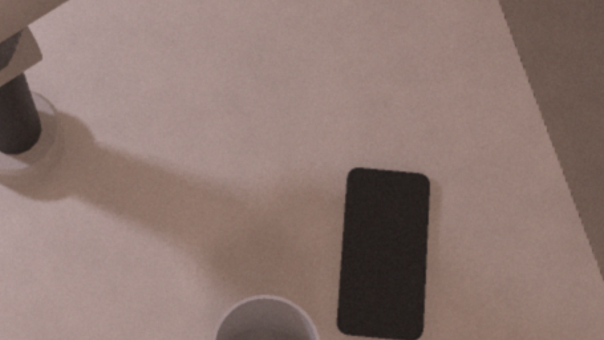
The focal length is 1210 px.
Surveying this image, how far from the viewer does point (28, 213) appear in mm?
1114

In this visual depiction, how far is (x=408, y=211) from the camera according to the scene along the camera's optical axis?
113.1cm

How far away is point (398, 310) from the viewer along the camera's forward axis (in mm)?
1096

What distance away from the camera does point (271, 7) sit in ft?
3.97

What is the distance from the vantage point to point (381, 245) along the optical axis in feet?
3.67

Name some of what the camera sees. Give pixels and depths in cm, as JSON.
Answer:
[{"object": "phone", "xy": [384, 254], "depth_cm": 111.4}]

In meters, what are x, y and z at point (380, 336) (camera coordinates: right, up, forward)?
(0.070, -0.149, 1.087)

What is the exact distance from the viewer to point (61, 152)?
1.13 m

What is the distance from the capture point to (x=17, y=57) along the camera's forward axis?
0.94 metres

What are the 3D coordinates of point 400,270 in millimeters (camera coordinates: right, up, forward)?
(89, -91, 1110)

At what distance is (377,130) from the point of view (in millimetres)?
1168
